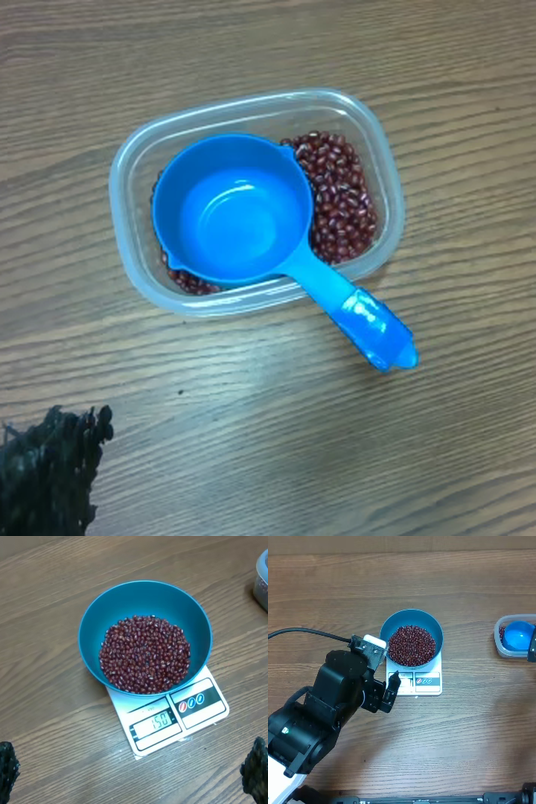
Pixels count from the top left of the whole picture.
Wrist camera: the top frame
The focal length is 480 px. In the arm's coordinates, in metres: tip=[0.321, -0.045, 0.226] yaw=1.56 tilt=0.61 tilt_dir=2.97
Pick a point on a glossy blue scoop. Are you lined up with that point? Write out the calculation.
Glossy blue scoop: pixel (230, 208)
Where the gripper would land if it went straight down: (298, 378)
Gap right in the picture ≈ -0.047 m
Gap up in the picture ≈ 0.106 m
Picture right, in the arm's axes = (cos(yaw), sin(yaw)) = (cos(1.56), sin(1.56)) = (0.011, 1.000)
Picture up, in the arm's axes = (-sin(yaw), cos(yaw)) = (-1.000, 0.011)
Move = gap right × picture right + gap up × picture up = -0.047 × (0.011, 1.000) + 0.106 × (-1.000, 0.011) = (-0.107, -0.046) m
Goal = tip + move = (0.321, -0.045) + (-0.107, -0.046) = (0.214, -0.091) m
Distance to move = √((-0.107)² + (-0.046)²) = 0.116 m
Lined up (within 0.02 m)? 0.116 ≥ 0.02, so no
